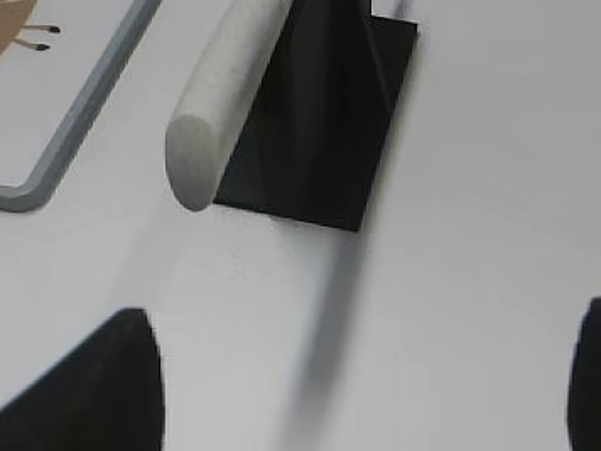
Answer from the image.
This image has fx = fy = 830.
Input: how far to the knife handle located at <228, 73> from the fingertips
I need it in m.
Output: 0.175 metres
